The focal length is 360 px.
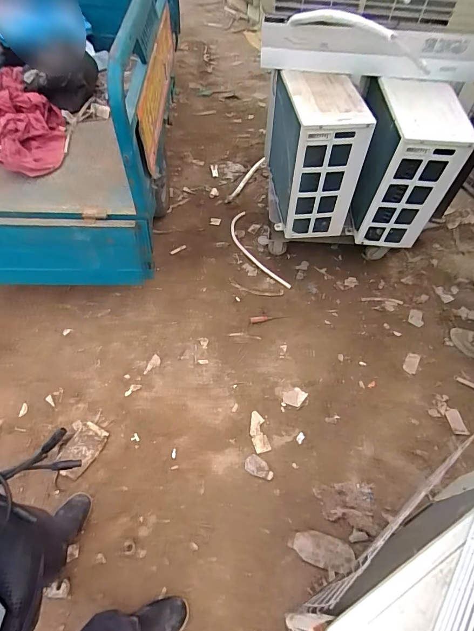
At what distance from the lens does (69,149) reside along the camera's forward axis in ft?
5.359

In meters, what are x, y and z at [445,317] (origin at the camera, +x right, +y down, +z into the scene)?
(1.053, 0.010, 1.793)

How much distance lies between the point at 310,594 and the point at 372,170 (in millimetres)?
1565

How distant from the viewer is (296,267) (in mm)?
1964

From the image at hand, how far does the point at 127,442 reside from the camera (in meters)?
1.362

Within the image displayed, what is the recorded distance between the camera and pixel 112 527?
119.8cm

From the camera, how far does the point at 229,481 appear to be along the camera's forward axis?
1290 millimetres

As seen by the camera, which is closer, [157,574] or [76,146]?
[157,574]

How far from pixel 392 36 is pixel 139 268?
125.6 cm

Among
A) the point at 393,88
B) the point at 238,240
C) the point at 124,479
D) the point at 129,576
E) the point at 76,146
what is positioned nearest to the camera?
the point at 129,576

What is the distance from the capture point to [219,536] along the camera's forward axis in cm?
119.4

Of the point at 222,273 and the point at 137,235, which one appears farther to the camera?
the point at 222,273

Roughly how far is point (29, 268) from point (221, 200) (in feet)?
4.142

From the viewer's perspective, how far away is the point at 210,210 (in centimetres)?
225.9

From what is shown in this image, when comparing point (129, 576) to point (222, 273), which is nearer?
point (129, 576)

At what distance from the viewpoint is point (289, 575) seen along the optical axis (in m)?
1.145

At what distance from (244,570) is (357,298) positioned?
1.283 m

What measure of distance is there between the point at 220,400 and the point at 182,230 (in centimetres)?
113.3

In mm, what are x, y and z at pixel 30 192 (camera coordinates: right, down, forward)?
(-832, -495, 1431)

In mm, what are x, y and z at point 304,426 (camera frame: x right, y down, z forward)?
(269, 441, 1411)

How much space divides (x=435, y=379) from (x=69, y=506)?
60.91 inches

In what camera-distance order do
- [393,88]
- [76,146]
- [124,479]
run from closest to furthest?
[124,479] → [393,88] → [76,146]

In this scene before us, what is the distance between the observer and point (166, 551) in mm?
1163
